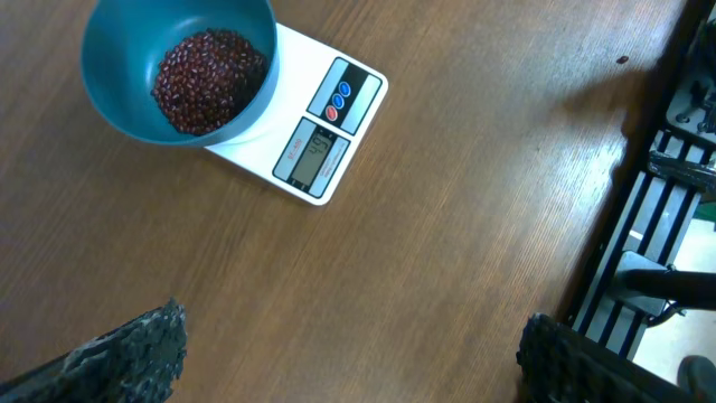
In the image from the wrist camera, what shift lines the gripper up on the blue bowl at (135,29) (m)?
Left by 0.209 metres; up by 0.069 metres
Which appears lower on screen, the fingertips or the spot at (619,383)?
The spot at (619,383)
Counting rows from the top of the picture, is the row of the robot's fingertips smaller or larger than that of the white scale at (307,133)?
Larger
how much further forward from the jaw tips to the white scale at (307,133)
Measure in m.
0.289 metres
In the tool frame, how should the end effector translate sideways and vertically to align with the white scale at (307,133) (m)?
Left by 0.052 metres; down by 0.027 metres
